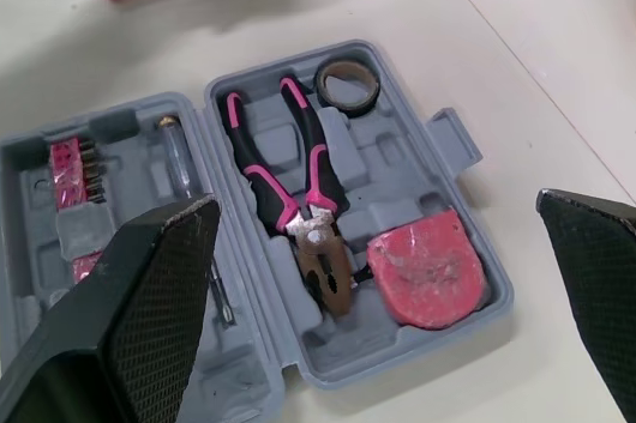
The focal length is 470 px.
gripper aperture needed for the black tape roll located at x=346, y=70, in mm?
44 mm
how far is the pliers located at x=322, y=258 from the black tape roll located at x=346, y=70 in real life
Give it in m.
0.135 m
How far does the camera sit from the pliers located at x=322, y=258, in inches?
10.0 in
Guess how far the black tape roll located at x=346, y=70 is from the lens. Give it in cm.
32.0 cm
